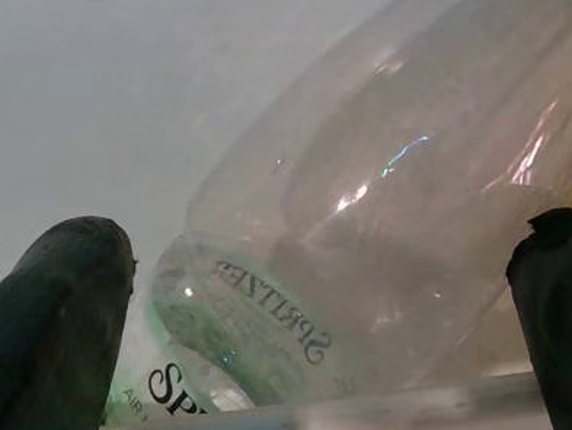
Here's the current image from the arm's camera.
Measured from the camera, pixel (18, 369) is 6.2 cm away.
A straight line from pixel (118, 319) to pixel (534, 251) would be 6.7 cm long.
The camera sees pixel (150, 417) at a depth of 10.9 cm.
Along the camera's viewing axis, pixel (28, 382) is 6.2 cm out.
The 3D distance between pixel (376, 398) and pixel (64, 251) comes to 5.5 cm.
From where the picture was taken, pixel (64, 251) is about 8.0 cm away.
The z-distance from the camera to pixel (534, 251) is 9.2 cm.
